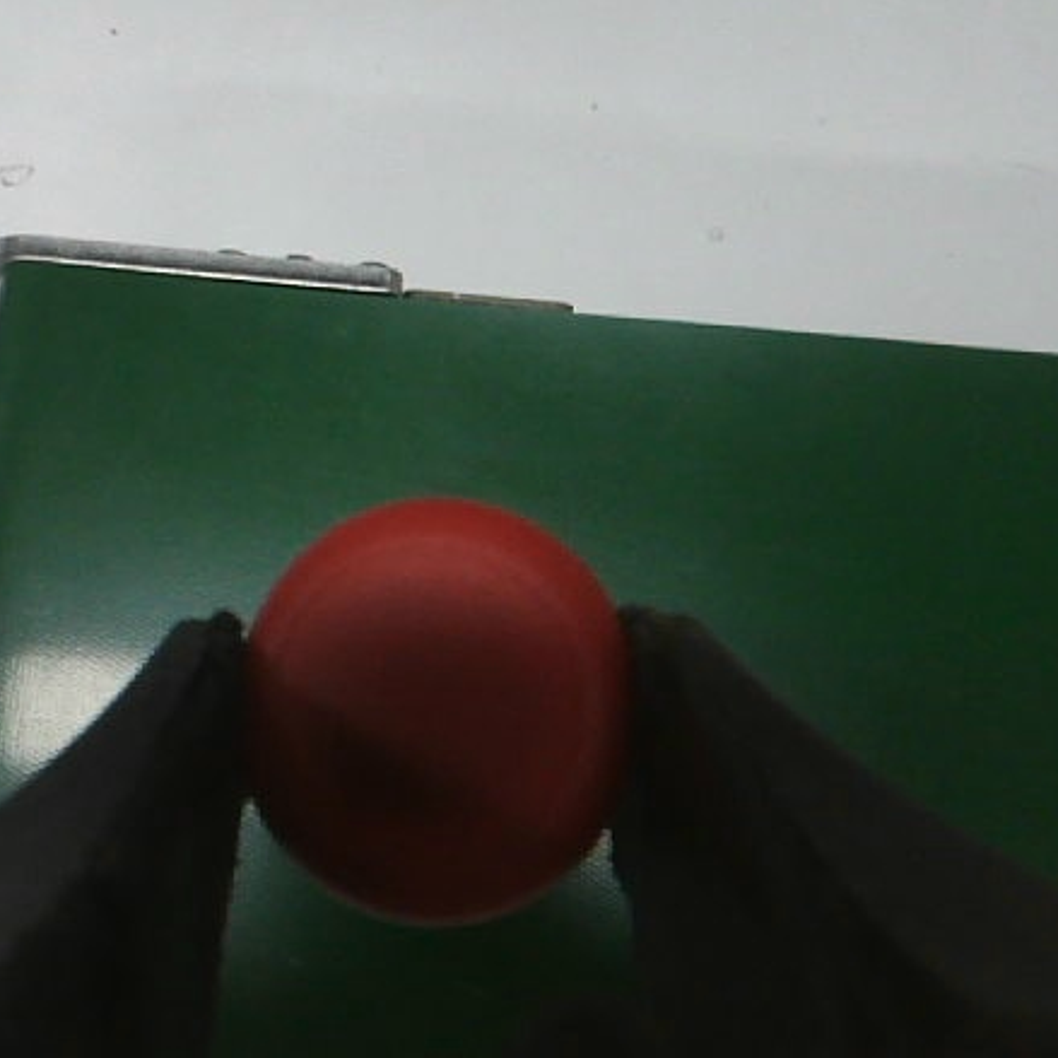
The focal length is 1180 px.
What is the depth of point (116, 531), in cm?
21.7
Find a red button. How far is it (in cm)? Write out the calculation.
Location: (437, 683)
Endpoints: (438, 500), (438, 921)
Span in the image = 921 − 500 = 421 px
Physical span ≈ 3.8 cm
Distance from the camera = focal length × physical span ÷ span in the image = 1180 × 3.8 ÷ 421 = 10.7 cm
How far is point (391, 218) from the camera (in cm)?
30.6
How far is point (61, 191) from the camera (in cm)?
30.7
